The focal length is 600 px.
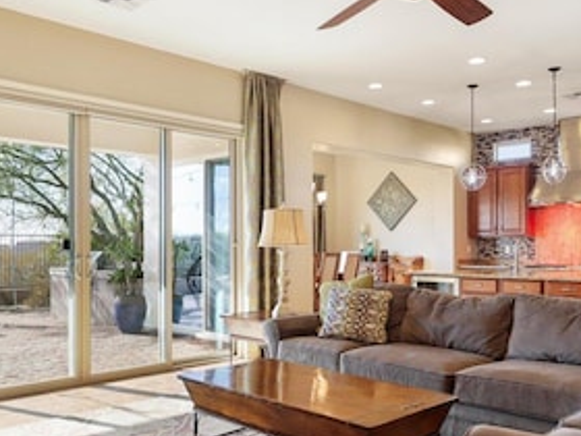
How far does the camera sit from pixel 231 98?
6118mm

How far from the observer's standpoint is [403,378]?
11.8 feet

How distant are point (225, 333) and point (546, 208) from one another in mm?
5509

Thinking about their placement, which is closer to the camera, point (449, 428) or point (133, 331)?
point (449, 428)

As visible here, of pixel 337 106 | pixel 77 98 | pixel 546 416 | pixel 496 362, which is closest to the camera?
pixel 546 416

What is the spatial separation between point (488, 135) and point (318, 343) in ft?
21.5

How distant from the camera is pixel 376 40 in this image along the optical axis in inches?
206

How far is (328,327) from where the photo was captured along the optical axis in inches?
174

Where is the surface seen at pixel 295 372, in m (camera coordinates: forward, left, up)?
(3.32, -0.03, -0.86)

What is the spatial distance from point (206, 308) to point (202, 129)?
1.78 meters

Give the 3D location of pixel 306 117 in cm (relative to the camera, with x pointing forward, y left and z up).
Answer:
(688, -17, 112)

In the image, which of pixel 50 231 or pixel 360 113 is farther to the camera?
pixel 360 113

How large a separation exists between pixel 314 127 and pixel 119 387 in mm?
3599

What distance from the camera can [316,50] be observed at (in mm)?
5510

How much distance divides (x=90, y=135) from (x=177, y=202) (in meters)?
1.06

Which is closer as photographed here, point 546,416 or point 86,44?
point 546,416

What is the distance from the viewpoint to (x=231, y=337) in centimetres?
545

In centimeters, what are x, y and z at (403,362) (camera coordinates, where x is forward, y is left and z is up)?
(367, -69, -89)

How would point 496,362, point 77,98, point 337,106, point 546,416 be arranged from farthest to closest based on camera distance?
1. point 337,106
2. point 77,98
3. point 496,362
4. point 546,416

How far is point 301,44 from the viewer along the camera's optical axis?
5.35 metres

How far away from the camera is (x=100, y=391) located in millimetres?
4777

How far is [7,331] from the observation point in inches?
185

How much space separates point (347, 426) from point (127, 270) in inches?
139
